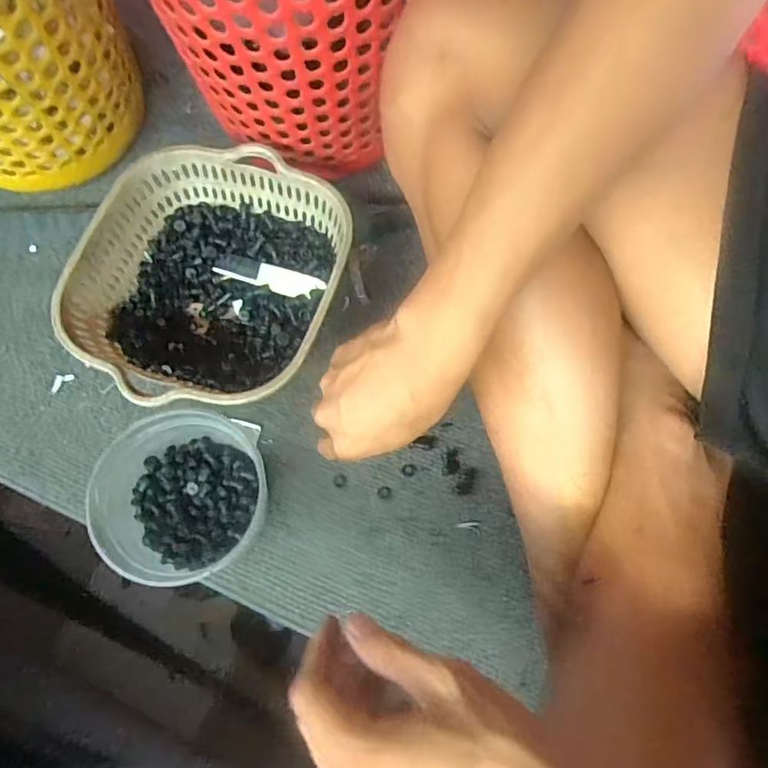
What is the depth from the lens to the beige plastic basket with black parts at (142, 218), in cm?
47.3
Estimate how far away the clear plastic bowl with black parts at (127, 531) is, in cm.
42.7
